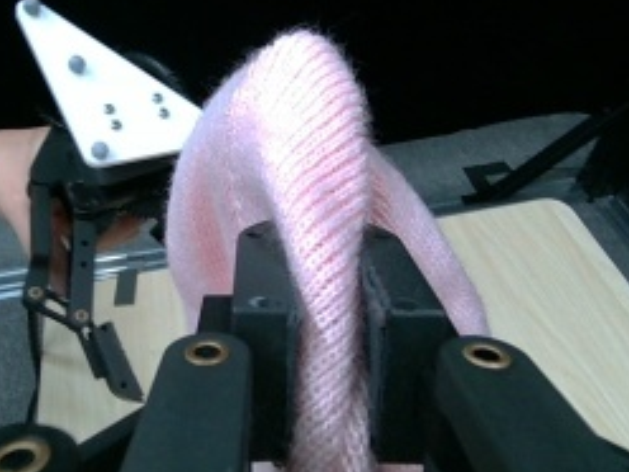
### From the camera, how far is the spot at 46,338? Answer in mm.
Maybe 525 millimetres.

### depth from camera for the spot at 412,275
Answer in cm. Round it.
Roughly 9 centimetres from the viewpoint.

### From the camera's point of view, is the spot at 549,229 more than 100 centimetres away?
no

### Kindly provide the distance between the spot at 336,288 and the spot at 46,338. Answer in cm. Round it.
My estimate is 52 centimetres.

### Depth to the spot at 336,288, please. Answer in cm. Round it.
Around 9 centimetres.

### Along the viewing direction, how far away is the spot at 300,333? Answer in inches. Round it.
Roughly 3 inches.

